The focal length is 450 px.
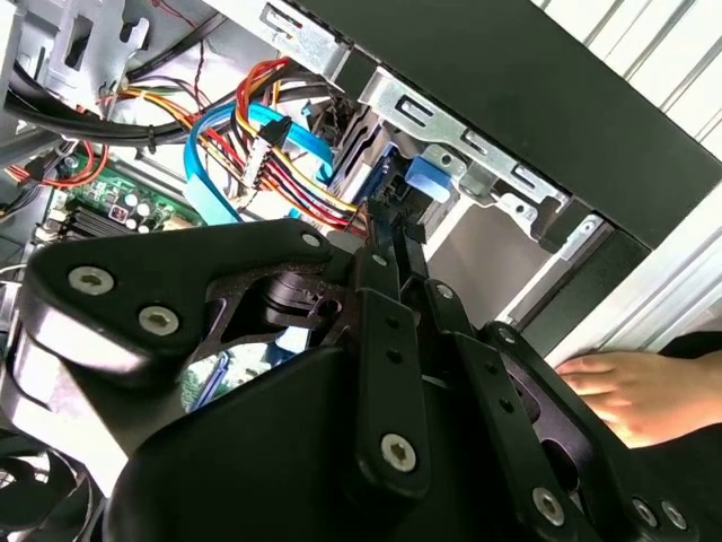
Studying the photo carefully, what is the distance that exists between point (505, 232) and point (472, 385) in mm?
167

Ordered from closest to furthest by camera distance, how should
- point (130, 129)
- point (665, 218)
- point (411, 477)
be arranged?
point (411, 477) < point (665, 218) < point (130, 129)

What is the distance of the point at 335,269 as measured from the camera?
0.116m

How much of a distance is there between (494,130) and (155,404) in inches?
4.81

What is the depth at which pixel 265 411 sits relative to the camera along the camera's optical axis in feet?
0.228

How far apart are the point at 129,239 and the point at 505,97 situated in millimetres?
113

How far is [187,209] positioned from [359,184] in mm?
185

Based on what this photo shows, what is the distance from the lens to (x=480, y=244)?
0.264 meters

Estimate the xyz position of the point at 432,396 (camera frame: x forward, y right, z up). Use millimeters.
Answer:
(90, 15, -26)

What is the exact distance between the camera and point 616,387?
1.289 feet

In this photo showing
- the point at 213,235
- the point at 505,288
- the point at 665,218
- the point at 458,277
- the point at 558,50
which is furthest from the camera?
the point at 458,277

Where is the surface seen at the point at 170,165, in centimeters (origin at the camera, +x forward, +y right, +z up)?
(30.4, -12.9, 7.0)

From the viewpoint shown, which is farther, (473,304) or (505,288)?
(473,304)

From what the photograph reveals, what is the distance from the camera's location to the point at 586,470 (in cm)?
9.3

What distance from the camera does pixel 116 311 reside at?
0.067 meters

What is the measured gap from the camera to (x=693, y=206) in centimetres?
15.6

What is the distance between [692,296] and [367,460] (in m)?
0.438

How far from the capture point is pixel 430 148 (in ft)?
0.514

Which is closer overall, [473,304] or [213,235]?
[213,235]

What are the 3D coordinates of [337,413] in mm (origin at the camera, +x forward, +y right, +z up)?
(75, -4, -24)

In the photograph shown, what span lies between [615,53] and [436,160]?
22.2cm

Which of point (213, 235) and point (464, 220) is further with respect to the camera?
point (464, 220)

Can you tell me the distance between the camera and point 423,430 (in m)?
0.070
